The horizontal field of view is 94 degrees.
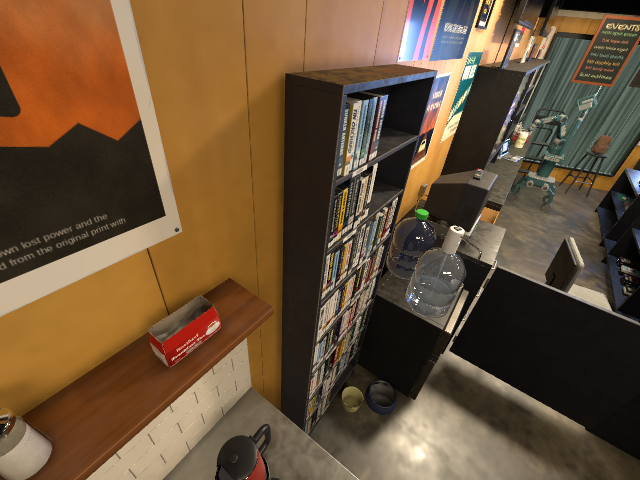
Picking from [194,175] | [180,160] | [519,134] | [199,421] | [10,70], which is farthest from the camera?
[519,134]

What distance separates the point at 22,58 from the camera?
37.0 cm

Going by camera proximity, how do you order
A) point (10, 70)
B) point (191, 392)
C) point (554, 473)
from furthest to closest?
point (554, 473) > point (191, 392) > point (10, 70)

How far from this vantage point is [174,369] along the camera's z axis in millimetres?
639

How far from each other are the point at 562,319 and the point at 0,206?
8.002 feet

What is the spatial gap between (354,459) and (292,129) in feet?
6.489

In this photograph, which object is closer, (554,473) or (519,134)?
(554,473)

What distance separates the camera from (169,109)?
543mm

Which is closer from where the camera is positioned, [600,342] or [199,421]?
[199,421]

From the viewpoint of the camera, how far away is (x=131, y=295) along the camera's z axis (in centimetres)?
63.4

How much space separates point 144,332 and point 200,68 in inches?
23.23

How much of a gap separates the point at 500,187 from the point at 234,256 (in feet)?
9.860

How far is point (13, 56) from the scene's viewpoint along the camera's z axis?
363mm

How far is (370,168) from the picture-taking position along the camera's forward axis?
101.4 cm

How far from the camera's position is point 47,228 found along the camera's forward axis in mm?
462

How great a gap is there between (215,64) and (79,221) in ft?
1.238

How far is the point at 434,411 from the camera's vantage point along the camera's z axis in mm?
2116

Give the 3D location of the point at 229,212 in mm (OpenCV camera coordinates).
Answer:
(-234, -71, 772)

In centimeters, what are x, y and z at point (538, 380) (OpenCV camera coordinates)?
(153.5, 98.7, 209.3)

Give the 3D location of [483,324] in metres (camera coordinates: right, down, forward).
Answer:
(1.181, 0.611, 2.152)

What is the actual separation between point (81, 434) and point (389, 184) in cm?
129.9

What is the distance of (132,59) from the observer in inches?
18.26
